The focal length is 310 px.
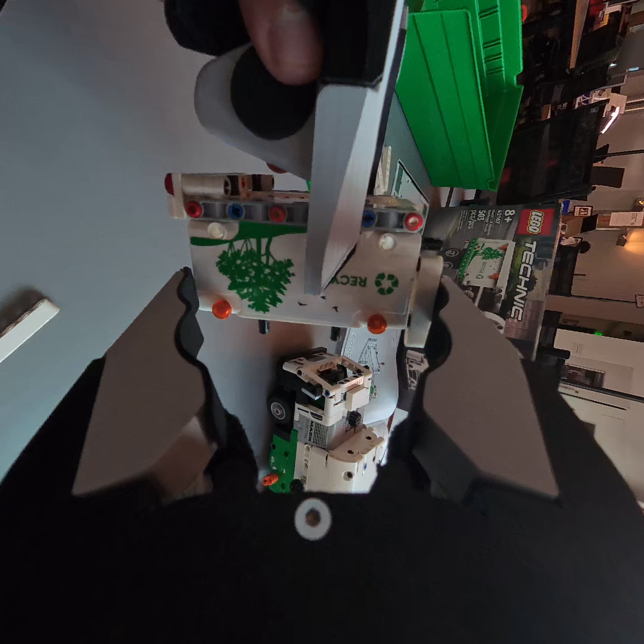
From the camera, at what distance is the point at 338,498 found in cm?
5.4

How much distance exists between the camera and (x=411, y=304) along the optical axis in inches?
4.81

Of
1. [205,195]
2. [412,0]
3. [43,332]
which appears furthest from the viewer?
[412,0]

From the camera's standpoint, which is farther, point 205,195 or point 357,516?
point 205,195

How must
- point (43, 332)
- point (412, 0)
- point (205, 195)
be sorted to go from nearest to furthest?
1. point (205, 195)
2. point (43, 332)
3. point (412, 0)

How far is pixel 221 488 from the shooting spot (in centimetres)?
5.9

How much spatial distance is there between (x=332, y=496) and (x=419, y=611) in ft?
0.06

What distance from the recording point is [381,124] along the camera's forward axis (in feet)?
0.48

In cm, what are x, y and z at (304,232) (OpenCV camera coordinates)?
(-0.7, -3.3, 11.4)

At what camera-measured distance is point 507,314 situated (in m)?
0.46

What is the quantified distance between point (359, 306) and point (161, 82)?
0.609 ft

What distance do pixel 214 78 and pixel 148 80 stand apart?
0.415ft

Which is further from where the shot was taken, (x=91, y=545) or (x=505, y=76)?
(x=505, y=76)

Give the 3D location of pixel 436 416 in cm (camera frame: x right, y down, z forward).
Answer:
(2.6, 2.1, 7.2)

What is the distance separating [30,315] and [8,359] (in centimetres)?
2.5

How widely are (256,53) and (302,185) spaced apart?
0.21 m

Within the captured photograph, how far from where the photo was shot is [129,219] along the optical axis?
0.18 metres

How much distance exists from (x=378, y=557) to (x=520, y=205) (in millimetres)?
555

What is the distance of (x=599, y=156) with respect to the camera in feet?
15.91

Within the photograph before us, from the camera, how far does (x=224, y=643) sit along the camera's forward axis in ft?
0.13

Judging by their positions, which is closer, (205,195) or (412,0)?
(205,195)

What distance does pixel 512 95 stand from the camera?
0.52 m

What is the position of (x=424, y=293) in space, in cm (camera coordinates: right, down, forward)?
(3.9, -1.1, 11.9)
